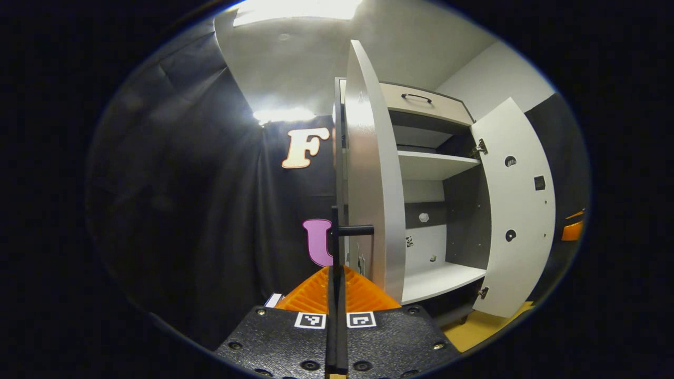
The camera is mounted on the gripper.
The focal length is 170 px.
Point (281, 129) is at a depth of 954mm.
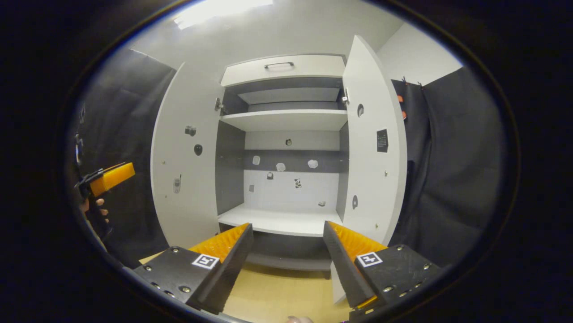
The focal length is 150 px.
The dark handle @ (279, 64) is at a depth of 432mm.
